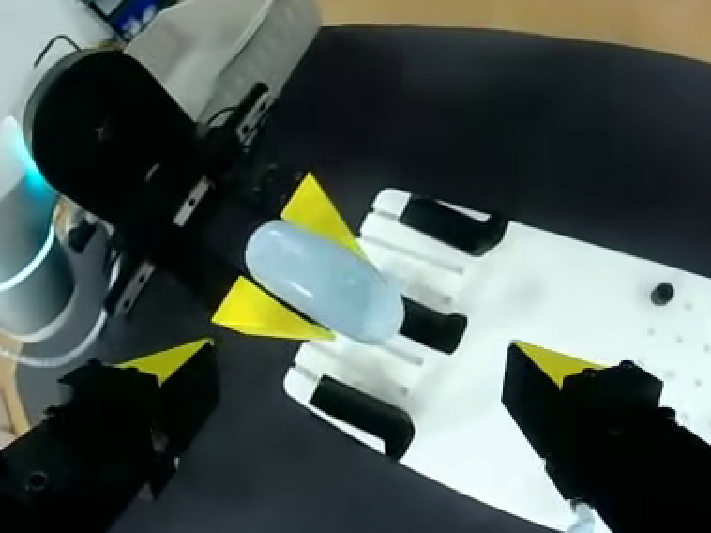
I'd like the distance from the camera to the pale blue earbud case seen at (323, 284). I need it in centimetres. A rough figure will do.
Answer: Approximately 12 cm.
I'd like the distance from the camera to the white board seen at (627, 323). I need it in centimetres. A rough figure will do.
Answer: Approximately 18 cm.
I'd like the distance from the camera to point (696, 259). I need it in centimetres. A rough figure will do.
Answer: Approximately 17 cm.
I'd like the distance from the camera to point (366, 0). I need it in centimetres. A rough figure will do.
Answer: Approximately 160 cm.
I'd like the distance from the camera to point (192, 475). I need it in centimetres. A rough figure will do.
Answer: Approximately 27 cm.
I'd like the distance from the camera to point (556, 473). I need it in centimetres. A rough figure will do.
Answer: Approximately 7 cm.
